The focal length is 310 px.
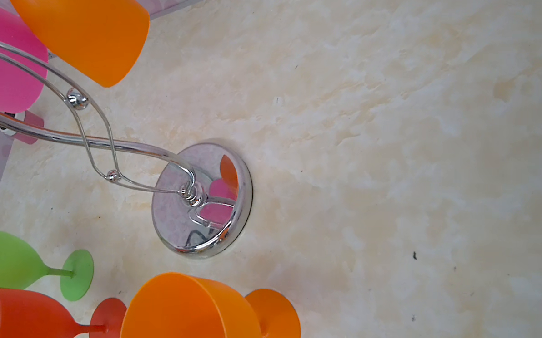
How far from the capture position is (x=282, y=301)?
0.320m

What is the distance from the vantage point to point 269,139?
0.398m

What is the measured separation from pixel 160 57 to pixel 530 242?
1.747ft

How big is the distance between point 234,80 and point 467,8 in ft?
0.886

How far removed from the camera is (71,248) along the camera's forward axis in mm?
450

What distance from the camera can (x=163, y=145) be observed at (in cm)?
45.8

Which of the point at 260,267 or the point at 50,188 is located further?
the point at 50,188

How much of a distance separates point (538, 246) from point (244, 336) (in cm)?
24.9

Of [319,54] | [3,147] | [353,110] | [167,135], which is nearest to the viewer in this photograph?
[353,110]

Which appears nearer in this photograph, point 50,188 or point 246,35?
point 246,35

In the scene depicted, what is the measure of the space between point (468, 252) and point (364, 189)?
3.87 inches

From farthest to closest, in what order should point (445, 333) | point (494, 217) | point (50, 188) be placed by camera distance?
point (50, 188), point (494, 217), point (445, 333)

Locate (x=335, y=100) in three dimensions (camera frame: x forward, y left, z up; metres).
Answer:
(0.387, -0.072, 0.074)

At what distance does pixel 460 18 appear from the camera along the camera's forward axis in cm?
37.4

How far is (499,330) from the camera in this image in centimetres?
26.6

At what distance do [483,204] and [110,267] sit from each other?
44.6 centimetres

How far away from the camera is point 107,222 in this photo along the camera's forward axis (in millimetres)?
443

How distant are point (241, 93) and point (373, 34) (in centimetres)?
17.3

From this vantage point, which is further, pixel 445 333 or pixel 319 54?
pixel 319 54

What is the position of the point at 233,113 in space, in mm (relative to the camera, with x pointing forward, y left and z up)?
(433, 55, 72)

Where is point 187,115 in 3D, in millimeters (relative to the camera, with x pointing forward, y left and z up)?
(461, 131, 76)

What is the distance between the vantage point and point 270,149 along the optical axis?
39.2 centimetres

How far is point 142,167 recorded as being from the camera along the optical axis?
0.458 metres
